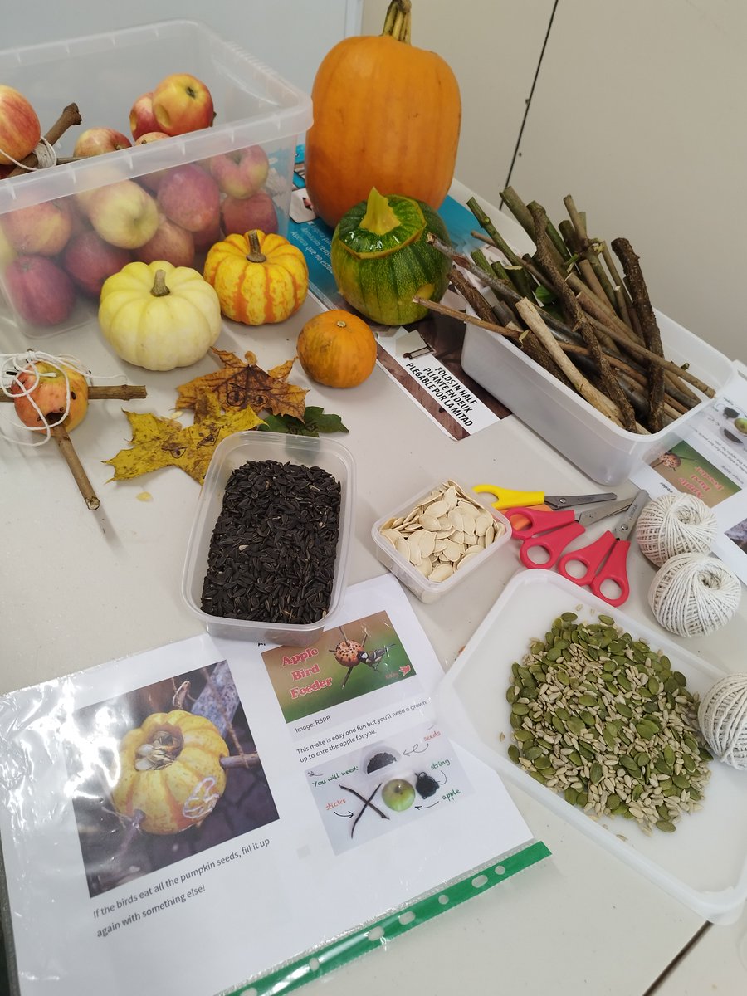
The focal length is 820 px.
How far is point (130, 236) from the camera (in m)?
0.746
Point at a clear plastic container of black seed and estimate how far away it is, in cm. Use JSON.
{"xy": [270, 538], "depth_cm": 62.2}
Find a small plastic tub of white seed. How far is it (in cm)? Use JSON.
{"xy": [440, 544], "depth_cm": 63.9}
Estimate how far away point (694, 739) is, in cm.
58.5
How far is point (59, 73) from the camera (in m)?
0.840
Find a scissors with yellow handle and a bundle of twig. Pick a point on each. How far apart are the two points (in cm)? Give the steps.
Scissors with yellow handle: pixel (537, 498), depth ≈ 70.2 cm
Bundle of twig: pixel (578, 314), depth ≈ 71.7 cm
Difference across the image ≈ 16.4 cm
Depth difference = 71.7 - 70.2 = 1.5 cm
Total distance = √(difference across the image² + depth difference²) = √(16.4² + 1.5²) = 16.5 cm
